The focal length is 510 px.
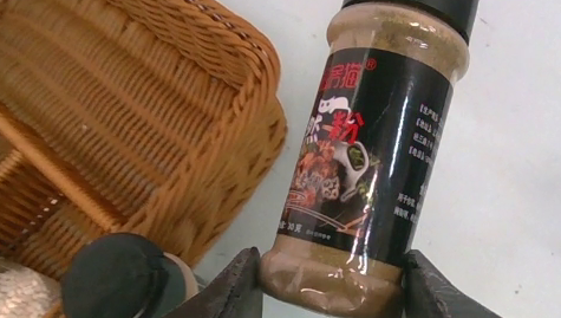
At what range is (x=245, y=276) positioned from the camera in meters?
0.118

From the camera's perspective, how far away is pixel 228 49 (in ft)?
0.993

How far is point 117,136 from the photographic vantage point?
34.9 centimetres

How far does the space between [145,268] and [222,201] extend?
10.2cm

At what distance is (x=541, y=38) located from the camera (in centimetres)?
30.6

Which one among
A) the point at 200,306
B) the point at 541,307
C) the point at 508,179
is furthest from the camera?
the point at 508,179

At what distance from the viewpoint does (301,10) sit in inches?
14.45

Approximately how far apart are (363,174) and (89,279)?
0.404ft

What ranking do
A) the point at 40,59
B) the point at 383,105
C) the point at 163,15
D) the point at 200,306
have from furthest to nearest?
the point at 40,59 > the point at 163,15 > the point at 383,105 > the point at 200,306

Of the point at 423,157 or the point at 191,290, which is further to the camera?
the point at 191,290

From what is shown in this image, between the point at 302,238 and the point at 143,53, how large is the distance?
29.0cm

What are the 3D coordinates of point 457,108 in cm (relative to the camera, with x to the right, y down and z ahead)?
(10.7, -3.1, 30.0)

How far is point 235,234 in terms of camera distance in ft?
0.989

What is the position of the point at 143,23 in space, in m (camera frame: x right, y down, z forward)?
(-0.094, -0.094, 0.377)

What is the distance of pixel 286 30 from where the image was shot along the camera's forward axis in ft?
1.189

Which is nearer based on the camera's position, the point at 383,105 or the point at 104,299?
the point at 383,105

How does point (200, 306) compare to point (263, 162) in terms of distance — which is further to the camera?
point (263, 162)

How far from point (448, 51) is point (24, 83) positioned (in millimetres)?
351

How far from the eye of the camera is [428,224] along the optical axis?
0.273 m

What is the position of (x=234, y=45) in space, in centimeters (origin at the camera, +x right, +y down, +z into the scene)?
(-2.4, -6.1, 28.6)

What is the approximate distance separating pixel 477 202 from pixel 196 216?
0.153 m

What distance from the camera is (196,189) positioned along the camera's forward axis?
0.834ft

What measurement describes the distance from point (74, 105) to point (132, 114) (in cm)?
4.7
